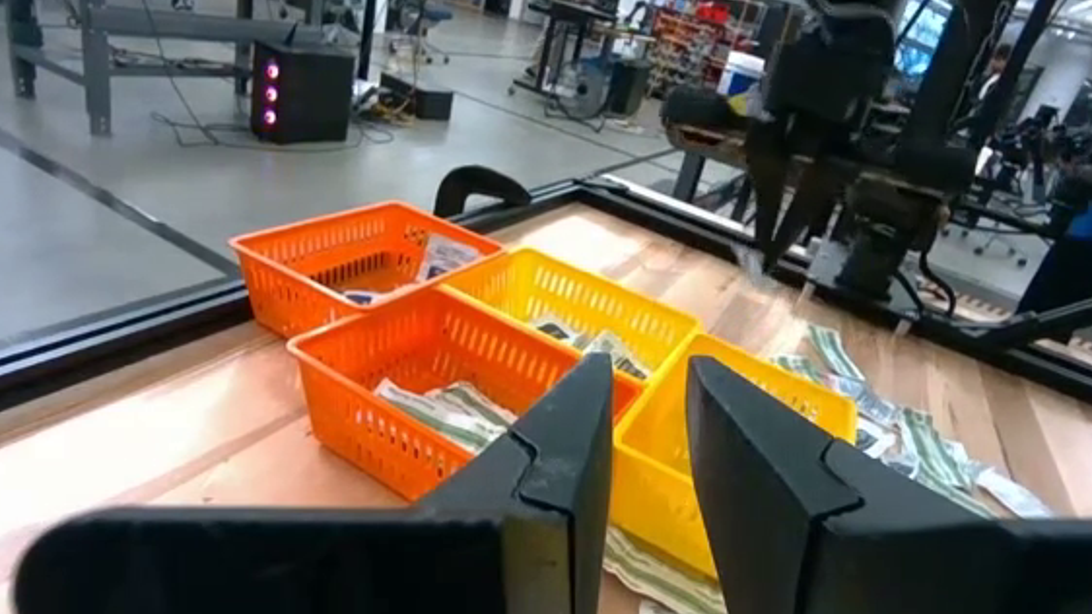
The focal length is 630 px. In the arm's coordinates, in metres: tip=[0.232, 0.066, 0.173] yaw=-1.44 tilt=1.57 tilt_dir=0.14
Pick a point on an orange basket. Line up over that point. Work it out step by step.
Orange basket: pixel (354, 249)
Going straight down, the gripper lands: below the picture
Offset right in the picture ≈ -0.167 m
Offset up in the picture ≈ 0.356 m
Picture right, in the arm's axes = (cos(yaw), sin(yaw)) = (cos(-1.44), sin(-1.44)) = (0.130, -0.991)
Picture up, in the arm's axes = (-sin(yaw), cos(yaw)) = (0.991, 0.130)
Move = offset right × picture right + offset up × picture up = -0.167 × (0.130, -0.991) + 0.356 × (0.991, 0.130) = (0.331, 0.212) m
New position = tip + move = (0.232, 0.066) + (0.331, 0.212) = (0.563, 0.278) m
Distance to move = √(0.331² + 0.212²) = 0.393 m
Lined up already (within 0.02 m)? 0.393 ≥ 0.02, so no
